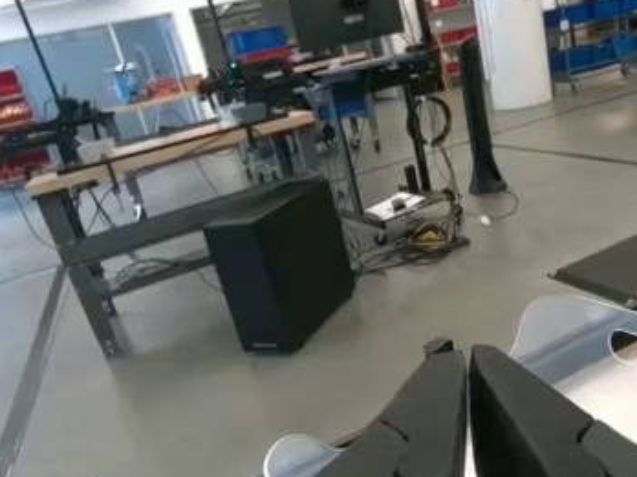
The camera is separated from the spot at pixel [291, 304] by 8.2 ft.
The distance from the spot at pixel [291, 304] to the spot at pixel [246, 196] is 2.1 ft.
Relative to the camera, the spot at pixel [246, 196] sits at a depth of 9.4 ft.
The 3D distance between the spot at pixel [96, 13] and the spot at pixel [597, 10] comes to 13.7 ft.
